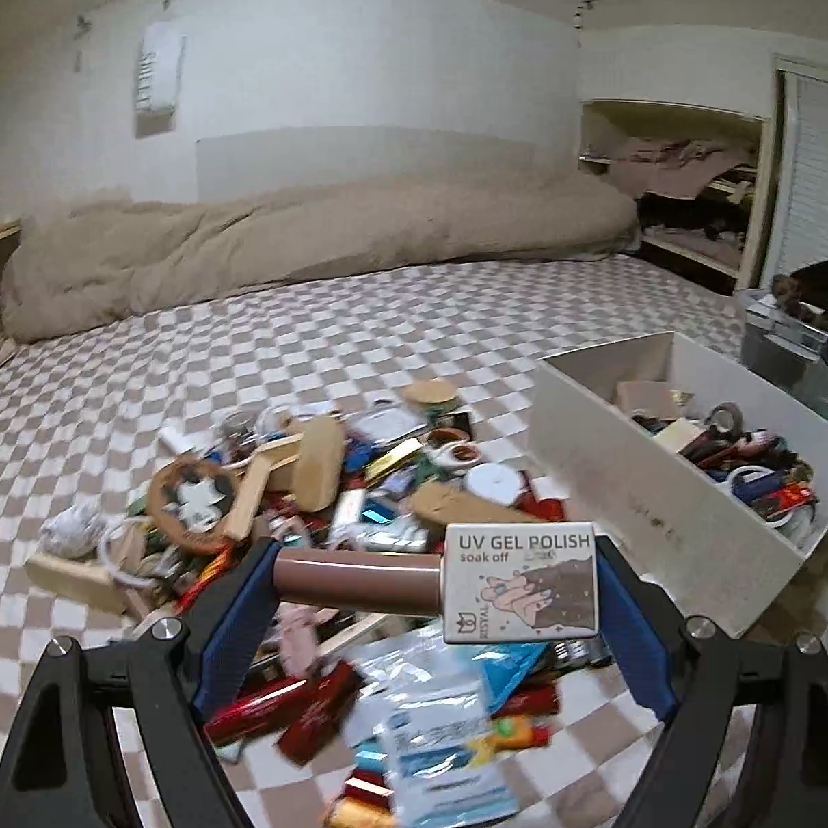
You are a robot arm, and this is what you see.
Q: From the viewpoint of someone standing in front of the camera but facing away from the lens, on which side, right or left, does the wooden block near x=317, y=471 sit relative to the closet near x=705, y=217?
[a] right
[b] left
A: [b]
Q: Which half of the frame is the better place to drop a tool that must not touch the closet, right or left?
[a] right
[b] left
A: [b]
Q: For a loop over y counting up from 0 in top-left-origin pixel coordinates, which is reached first, the closet or the wooden block near x=317, y=471?
[a] the wooden block
[b] the closet
A: [b]
Q: Cutting away the image from the bottom up, is the closet gone before the wooden block near x=317, y=471?
[a] yes
[b] no
A: [b]
Q: Of the closet and the wooden block near x=317, y=471, is the closet the one that isn't nearer the camera?
[a] yes
[b] no
A: [a]
Q: If the camera moved only as far as the wooden block near x=317, y=471 is away, would it still fall short of the closet?
[a] no
[b] yes
A: [b]
